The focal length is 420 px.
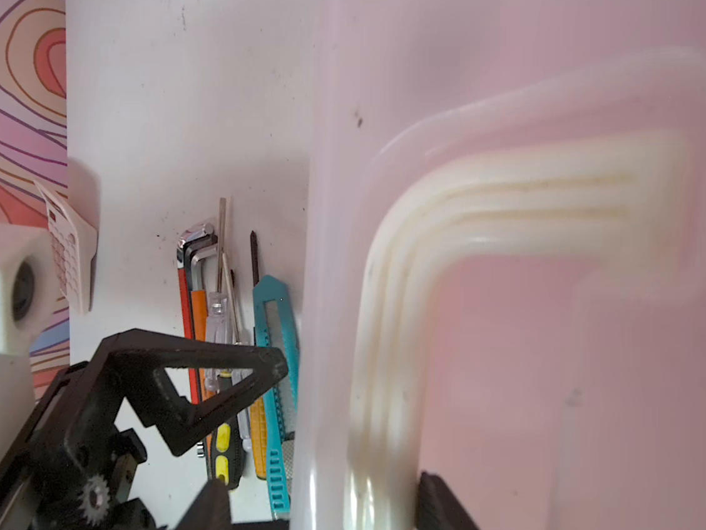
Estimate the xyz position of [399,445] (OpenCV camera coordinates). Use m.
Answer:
(0.011, 0.042, 0.107)

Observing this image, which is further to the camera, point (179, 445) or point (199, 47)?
point (199, 47)

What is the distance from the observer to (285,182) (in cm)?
28.8

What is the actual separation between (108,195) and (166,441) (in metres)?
0.363

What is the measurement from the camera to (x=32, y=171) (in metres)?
0.569

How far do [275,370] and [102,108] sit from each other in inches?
17.11

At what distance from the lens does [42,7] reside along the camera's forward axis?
1.837 feet

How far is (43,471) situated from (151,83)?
36.1cm

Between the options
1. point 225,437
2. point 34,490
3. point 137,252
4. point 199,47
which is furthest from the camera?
point 137,252

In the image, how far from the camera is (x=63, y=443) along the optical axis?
5.71 inches

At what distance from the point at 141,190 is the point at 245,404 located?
0.300 meters

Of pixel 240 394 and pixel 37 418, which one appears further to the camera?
pixel 240 394

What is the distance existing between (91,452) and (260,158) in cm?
20.6

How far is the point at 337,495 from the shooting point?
11.7cm

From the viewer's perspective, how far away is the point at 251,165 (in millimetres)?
309

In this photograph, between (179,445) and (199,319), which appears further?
(199,319)

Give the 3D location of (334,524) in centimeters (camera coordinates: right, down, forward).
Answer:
(-0.6, 6.6, 11.5)

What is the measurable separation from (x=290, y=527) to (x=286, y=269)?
17.8cm

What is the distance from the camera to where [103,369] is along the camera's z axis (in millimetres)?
181

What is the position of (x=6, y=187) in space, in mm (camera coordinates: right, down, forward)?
(-488, -103, 546)

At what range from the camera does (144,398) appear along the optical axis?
0.656ft

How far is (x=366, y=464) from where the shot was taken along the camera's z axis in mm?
108

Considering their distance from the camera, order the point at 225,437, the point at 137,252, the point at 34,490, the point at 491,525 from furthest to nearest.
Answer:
the point at 137,252 > the point at 225,437 > the point at 491,525 > the point at 34,490
